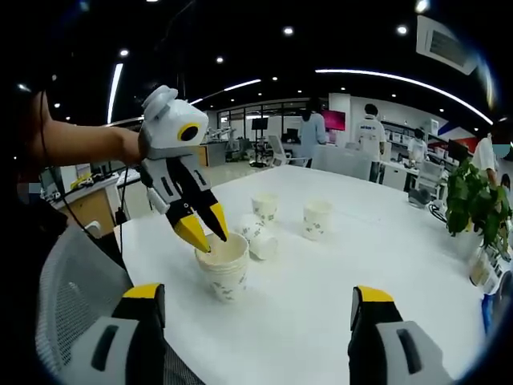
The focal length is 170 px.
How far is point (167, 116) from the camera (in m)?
0.146
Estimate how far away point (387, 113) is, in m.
3.289
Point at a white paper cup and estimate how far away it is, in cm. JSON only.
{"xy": [264, 202], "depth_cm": 41.2}
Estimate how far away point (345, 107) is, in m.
3.866
